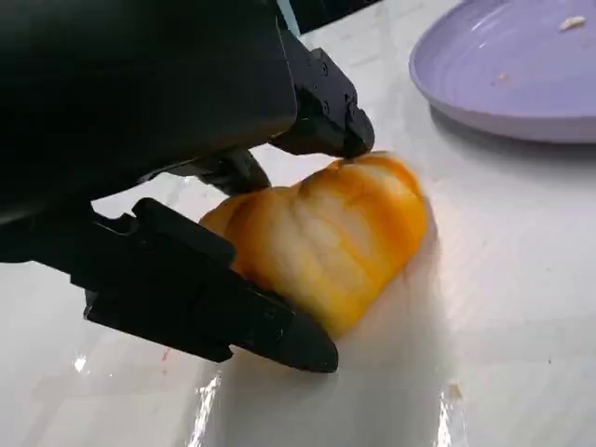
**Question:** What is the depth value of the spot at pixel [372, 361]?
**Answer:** about 123 mm

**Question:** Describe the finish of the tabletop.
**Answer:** smooth and glossy

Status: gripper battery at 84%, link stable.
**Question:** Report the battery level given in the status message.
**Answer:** 84%

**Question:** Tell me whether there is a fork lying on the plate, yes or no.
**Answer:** No

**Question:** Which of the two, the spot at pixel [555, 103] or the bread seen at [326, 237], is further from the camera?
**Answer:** the spot at pixel [555, 103]

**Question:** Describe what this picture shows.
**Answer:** A black robotic gripper holds a golden-brown piece of bread over a shiny white surface, with part of a purple plate at the upper right.

